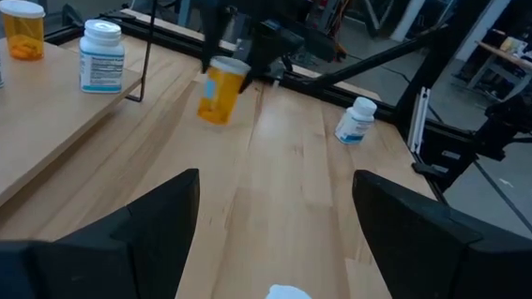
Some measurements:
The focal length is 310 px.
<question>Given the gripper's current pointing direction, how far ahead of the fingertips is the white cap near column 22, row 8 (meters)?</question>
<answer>0.308 m.</answer>
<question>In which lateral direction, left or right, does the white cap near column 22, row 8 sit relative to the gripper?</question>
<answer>Left.</answer>
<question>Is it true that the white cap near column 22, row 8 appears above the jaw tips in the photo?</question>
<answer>Yes.</answer>
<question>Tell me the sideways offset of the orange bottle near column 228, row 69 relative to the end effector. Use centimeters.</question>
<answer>Left 3.9 cm.</answer>
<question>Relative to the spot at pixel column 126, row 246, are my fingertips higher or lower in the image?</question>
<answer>Higher.</answer>
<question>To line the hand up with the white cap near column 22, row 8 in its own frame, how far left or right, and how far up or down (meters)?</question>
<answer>Left 0.302 m, up 0.074 m.</answer>
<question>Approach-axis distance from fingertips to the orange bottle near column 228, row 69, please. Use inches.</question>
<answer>9.1 in.</answer>
